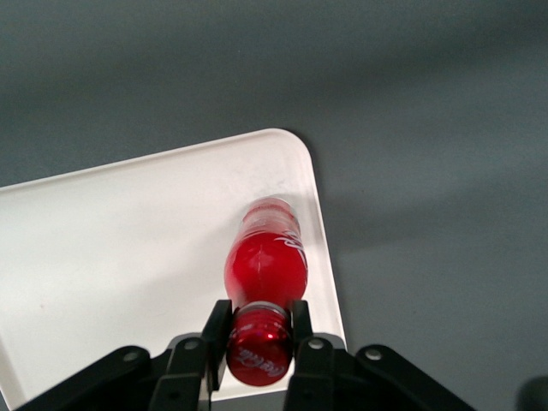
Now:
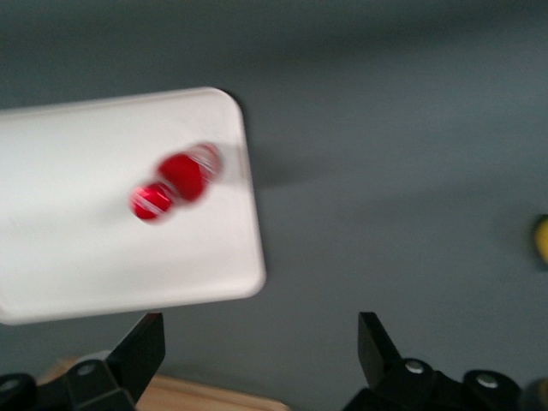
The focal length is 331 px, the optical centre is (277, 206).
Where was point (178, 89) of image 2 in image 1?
[230, 134]
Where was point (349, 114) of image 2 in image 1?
[449, 144]
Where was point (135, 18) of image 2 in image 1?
[174, 53]
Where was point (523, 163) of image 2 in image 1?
out of view
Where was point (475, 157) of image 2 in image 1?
out of view
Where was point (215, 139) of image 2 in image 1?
[279, 190]
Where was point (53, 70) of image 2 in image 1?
[79, 126]
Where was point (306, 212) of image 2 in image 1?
[399, 272]
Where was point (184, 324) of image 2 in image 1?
out of view
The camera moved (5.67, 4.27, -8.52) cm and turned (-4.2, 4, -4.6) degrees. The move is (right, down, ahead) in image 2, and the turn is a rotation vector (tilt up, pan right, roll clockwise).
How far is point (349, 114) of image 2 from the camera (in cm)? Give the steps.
Match in image 1: (449, 144)
Lens distortion: small
Without the rotation = (449, 144) rotated by (4.2, -4, 4.6) degrees = (428, 134)
Parallax in x = 428 - 349 = 79 px
Pixels from centre = 428 - 277 = 151 px
Depth = (focal length · move right - pixels from centre · move ahead) / parallax = (331 · 5.67 - 151 · (-8.52)) / 79 = (1876.77 - (-1286.52)) / 79 = 3163.29 / 79 = 40.0 cm
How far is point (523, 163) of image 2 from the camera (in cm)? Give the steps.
Match in image 1: out of view, so can't triangulate
Depth by eye ≈ 42.3 cm
